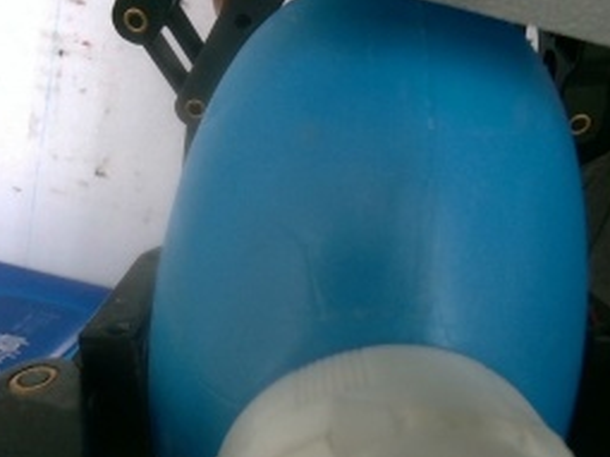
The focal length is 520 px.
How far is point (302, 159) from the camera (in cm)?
6.3
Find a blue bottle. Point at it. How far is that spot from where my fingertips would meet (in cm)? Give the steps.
Where the fingertips would meet: at (329, 279), depth ≈ 11.4 cm
Blue bottle: at (379, 226), depth ≈ 6.0 cm
Ahead = object depth - fingertip depth = 6.0 - 11.4 = -5.4 cm
Right of the fingertips ≈ 0.1 cm
Down from the fingertips ≈ -1.0 cm
Total distance = √(ahead² + right² + down²) = √((-5.4)² + 0.1² + (-1.0)²) = 5.5 cm
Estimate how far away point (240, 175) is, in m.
0.065
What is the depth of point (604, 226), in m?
0.446
